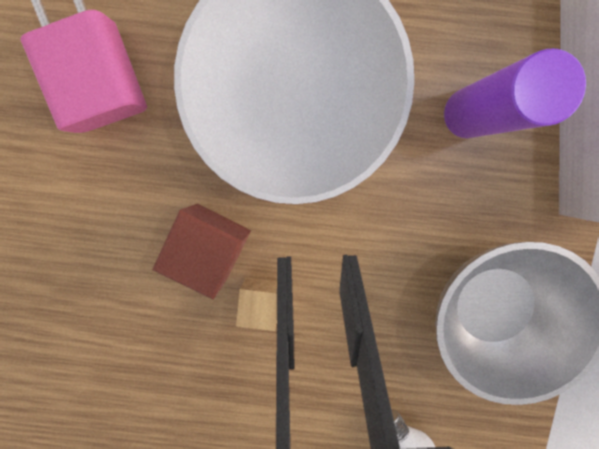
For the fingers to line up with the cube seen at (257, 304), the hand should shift 2.6cm to the left.
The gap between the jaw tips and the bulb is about 12.8cm.
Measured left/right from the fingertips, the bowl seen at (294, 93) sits 0.5cm to the left.
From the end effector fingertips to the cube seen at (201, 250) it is 6.2cm.
